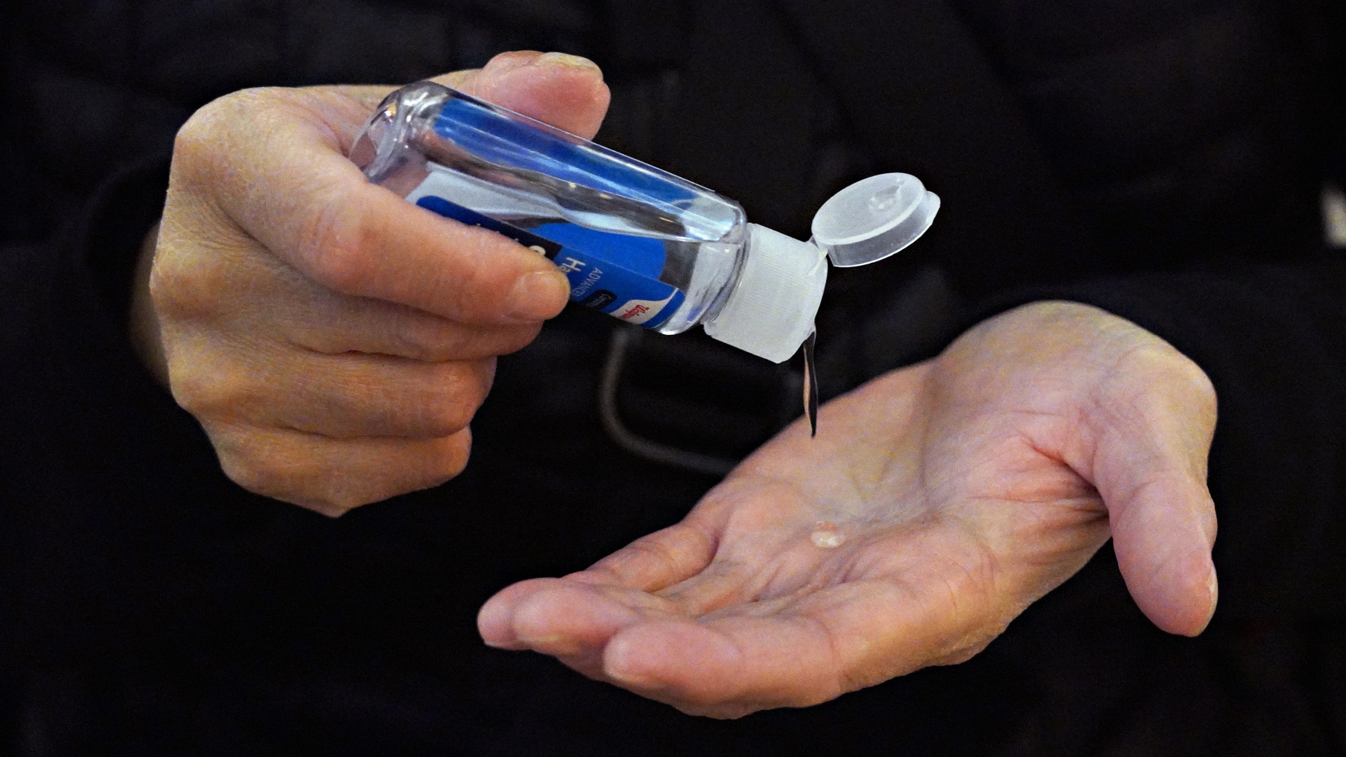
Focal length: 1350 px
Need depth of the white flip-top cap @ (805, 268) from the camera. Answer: ~0.251 m
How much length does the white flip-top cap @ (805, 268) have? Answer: ~0.048 m
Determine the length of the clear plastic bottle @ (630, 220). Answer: ~0.097 m
